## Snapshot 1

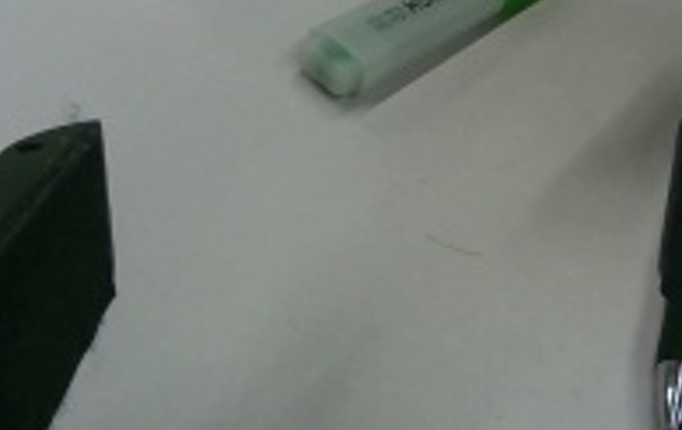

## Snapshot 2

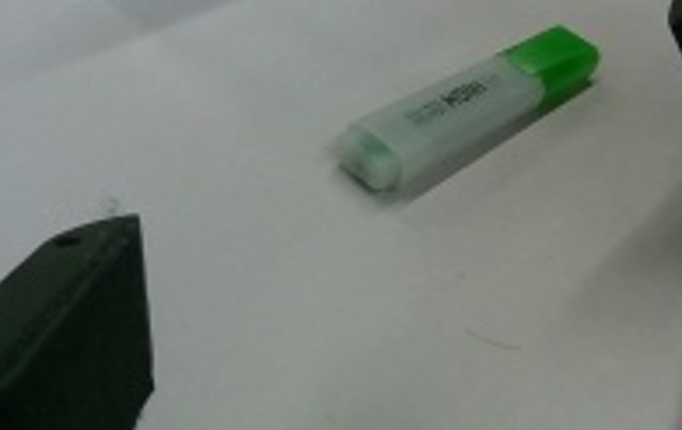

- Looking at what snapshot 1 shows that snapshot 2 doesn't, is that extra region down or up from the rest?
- down
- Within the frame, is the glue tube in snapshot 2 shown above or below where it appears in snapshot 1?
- below
